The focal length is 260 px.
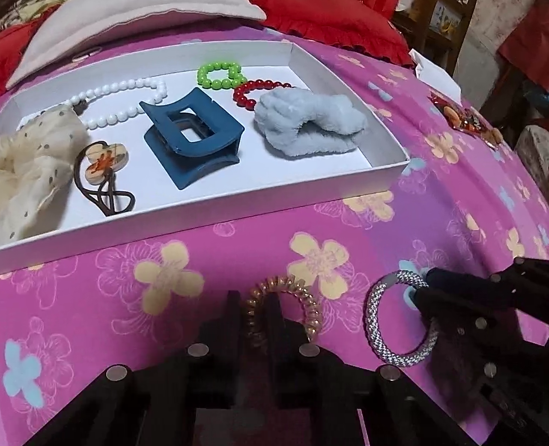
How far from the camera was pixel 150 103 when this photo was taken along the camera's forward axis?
197 millimetres

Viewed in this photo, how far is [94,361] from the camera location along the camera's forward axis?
0.093 m

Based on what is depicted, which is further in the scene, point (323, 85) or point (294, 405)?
point (323, 85)

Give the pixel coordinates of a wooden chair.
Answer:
[446,4]

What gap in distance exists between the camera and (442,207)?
0.640 ft

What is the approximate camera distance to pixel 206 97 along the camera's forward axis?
0.544 feet

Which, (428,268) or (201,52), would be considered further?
(201,52)

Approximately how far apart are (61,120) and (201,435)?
22.1 cm

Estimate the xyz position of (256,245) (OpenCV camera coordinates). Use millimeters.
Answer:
(-10, 13, 146)

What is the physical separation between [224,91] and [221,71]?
0.051 metres

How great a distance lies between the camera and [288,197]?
0.485ft

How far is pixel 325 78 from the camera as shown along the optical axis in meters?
0.231

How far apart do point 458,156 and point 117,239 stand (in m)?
0.339

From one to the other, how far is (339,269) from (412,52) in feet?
1.701

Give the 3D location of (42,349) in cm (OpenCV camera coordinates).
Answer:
(-12.2, 6.6, 8.7)

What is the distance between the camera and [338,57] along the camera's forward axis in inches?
13.34

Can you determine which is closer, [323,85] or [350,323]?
[350,323]

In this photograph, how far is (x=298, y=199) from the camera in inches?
6.03
